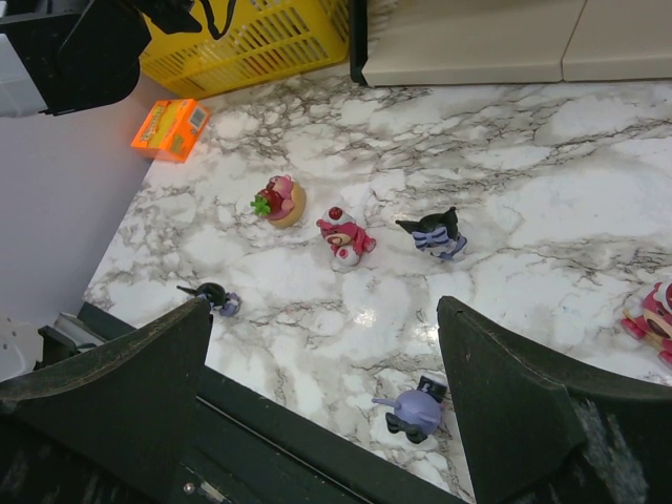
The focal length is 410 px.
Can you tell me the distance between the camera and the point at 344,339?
40.2 centimetres

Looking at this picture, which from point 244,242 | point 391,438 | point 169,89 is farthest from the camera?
point 169,89

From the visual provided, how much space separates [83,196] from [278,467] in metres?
0.61

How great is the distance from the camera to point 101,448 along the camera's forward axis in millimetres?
81

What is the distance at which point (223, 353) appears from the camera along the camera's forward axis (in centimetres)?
48.1

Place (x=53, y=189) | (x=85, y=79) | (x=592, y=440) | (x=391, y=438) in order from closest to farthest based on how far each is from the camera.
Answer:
(x=592, y=440)
(x=85, y=79)
(x=391, y=438)
(x=53, y=189)

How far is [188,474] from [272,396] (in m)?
0.13

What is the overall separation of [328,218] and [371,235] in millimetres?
62

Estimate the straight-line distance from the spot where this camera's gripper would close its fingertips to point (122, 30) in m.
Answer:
0.23

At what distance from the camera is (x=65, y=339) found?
0.48 meters

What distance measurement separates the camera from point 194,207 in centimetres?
64.1

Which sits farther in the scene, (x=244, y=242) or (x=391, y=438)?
(x=244, y=242)

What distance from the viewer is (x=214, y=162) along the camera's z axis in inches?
26.09

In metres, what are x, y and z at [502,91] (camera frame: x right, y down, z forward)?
(0.168, -0.167, 0.420)

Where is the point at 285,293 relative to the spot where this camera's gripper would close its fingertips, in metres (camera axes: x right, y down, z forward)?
(-0.055, 0.025, 0.318)

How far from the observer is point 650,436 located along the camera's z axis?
5.0 centimetres

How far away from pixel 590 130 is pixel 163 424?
0.39 metres

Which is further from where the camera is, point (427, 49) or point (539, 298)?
point (427, 49)

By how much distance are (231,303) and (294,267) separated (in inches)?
3.43

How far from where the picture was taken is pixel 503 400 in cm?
9.1

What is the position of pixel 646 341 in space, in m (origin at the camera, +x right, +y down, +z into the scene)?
(0.205, 0.058, 0.272)

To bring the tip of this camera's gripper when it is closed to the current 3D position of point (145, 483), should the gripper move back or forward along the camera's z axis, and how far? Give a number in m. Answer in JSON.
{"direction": "back", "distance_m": 0.050}

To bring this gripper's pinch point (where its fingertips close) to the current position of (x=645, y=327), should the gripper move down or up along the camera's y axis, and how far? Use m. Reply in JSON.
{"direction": "down", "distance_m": 0.026}

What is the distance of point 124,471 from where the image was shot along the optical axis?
0.292 feet

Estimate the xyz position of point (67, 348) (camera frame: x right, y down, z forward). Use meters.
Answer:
(-0.317, 0.110, 0.477)

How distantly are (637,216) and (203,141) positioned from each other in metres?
0.64

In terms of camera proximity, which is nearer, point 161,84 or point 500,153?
point 500,153
